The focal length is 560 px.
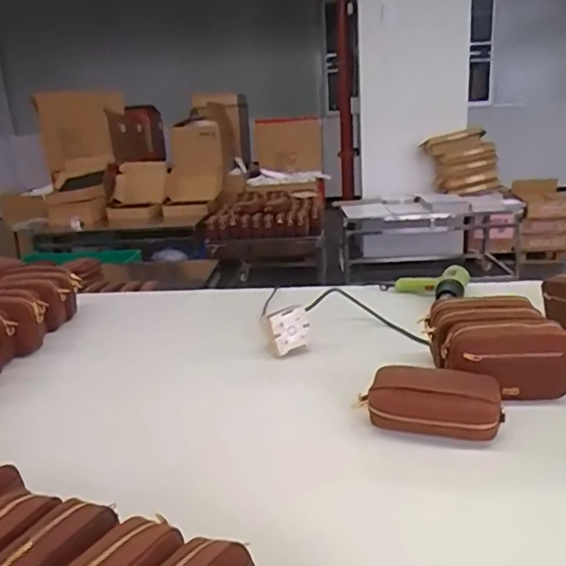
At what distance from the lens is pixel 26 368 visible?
116.6 centimetres

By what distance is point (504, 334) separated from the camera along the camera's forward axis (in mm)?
870

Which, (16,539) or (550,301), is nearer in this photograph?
(16,539)

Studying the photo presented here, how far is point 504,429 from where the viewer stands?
0.82 meters

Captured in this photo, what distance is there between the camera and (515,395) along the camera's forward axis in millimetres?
899

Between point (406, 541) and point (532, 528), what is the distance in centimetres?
15.6

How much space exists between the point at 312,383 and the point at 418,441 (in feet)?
0.82

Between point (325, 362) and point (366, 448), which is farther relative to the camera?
point (325, 362)

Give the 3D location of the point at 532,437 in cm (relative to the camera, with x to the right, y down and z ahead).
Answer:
(35.6, 22.0, 80.0)

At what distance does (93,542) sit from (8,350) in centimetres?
72.2

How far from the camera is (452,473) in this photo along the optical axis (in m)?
0.77

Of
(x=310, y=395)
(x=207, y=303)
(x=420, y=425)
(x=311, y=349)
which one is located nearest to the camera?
(x=420, y=425)

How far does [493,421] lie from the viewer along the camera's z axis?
79.7cm

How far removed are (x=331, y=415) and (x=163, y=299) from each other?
744mm

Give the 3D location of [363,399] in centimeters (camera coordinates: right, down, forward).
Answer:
(12.7, 18.3, 87.7)

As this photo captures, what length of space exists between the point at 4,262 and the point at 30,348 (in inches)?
15.86

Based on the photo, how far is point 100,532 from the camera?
0.53 meters

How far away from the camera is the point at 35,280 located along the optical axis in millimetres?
1349

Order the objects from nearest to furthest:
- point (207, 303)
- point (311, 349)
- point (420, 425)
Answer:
point (420, 425) < point (311, 349) < point (207, 303)

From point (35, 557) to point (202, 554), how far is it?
0.486 feet

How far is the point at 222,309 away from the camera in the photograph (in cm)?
140.5

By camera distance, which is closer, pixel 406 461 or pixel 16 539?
pixel 16 539

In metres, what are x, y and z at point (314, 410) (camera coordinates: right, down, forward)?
(0.053, 0.219, 0.963)
